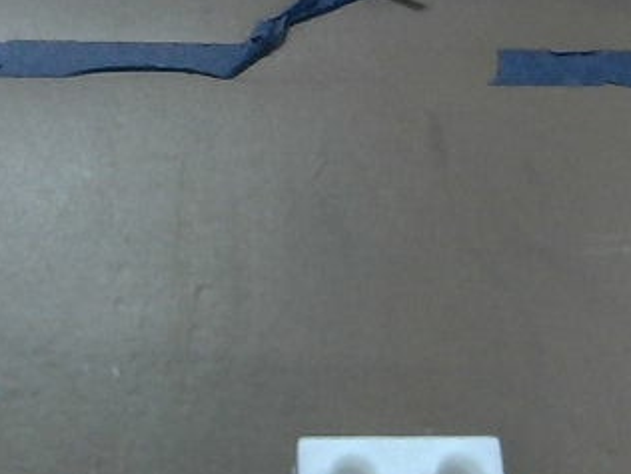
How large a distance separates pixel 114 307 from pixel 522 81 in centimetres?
10.2

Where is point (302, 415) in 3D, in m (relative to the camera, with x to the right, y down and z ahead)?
(-0.002, 0.032, 0.170)

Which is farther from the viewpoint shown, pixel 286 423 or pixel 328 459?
pixel 286 423

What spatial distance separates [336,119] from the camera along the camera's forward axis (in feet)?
0.66

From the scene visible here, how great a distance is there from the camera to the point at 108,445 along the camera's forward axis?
0.17m

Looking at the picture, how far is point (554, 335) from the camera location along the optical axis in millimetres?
180

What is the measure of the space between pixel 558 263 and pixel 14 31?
0.423 ft

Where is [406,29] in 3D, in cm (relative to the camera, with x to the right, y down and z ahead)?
(2.1, -4.8, 21.3)

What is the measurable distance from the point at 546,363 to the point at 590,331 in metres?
0.01

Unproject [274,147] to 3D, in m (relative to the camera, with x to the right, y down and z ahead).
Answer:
(-0.009, -0.019, 0.197)

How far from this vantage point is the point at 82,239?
184mm

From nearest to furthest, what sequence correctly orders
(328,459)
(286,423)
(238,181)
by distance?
(328,459)
(286,423)
(238,181)

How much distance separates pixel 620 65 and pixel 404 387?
93mm

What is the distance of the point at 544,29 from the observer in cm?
21.5

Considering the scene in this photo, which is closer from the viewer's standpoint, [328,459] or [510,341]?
[328,459]

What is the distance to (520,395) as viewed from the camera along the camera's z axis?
0.572ft

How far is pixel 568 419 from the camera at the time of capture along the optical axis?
17.3 cm

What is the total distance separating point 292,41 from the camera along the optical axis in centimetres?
21.0

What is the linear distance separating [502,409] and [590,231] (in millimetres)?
43

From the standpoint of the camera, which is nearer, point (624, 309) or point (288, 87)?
point (624, 309)

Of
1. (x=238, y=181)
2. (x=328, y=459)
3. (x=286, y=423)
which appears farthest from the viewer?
(x=238, y=181)

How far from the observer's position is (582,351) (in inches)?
7.05

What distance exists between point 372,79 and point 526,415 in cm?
8.0
